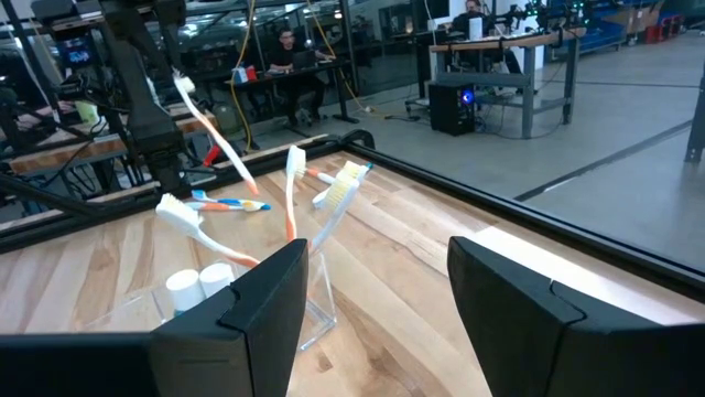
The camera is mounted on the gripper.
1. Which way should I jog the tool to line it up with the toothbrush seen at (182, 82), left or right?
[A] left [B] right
[A]
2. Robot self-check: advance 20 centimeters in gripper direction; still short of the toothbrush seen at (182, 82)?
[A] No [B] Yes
[B]
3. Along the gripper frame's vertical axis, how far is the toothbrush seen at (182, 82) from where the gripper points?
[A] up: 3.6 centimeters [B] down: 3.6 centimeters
[A]
